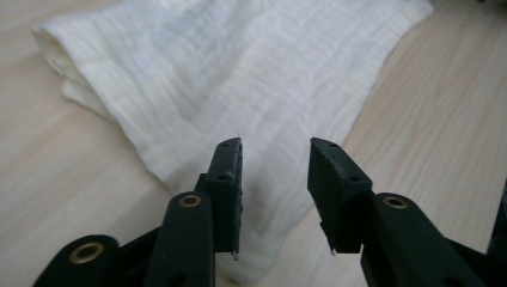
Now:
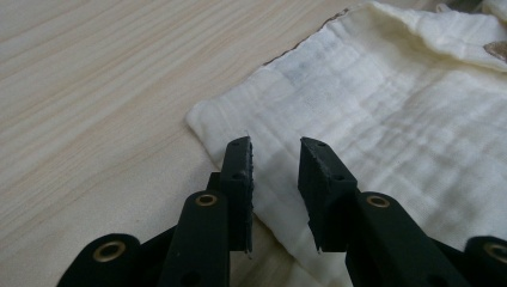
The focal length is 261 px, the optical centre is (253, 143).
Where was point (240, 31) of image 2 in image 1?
out of view
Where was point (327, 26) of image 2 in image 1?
out of view
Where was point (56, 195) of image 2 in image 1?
out of view
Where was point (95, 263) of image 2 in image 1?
on the gripper
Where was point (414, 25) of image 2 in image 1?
out of view
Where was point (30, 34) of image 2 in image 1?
out of view
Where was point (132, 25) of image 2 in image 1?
out of view
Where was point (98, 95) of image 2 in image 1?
out of view
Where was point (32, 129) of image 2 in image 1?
out of view
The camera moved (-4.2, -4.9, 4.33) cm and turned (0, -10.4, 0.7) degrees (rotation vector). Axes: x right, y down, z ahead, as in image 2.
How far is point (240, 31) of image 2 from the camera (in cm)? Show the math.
Match in image 1: out of view, so can't triangulate
Estimated depth ≈ 15.0 cm
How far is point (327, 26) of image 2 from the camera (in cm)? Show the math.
Match in image 1: out of view, so can't triangulate
Estimated depth ≈ 15.4 cm
